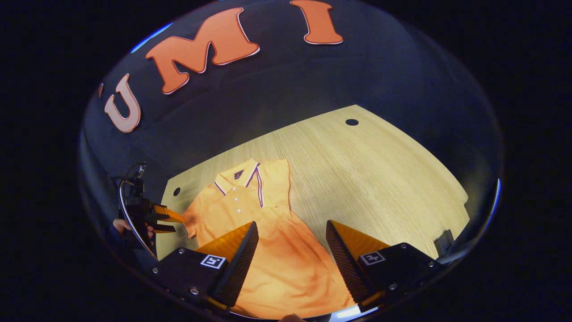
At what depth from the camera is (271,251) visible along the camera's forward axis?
242 millimetres

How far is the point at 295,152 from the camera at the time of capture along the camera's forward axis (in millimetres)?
457

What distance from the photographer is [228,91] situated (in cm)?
37.9

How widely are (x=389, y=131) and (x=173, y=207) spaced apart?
885 millimetres

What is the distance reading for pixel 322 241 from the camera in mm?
240

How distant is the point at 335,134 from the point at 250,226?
43.7 centimetres

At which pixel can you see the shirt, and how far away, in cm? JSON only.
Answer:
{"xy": [267, 232], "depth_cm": 27.8}

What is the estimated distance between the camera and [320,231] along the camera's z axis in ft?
0.848

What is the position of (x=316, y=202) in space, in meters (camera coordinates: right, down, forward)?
(0.066, 0.099, 0.311)

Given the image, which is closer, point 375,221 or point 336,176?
point 375,221

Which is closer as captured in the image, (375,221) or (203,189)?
(375,221)

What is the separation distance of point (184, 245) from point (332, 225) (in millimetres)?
445

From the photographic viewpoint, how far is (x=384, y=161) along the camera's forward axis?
32.7 cm

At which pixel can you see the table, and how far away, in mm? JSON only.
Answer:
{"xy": [379, 179], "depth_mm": 299}

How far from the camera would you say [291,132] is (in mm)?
546

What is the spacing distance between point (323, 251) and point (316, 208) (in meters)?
0.110

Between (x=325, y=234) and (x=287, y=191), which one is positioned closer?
(x=325, y=234)

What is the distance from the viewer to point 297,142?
49.2 cm

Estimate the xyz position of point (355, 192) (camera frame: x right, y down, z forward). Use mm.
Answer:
(156, 74, 298)
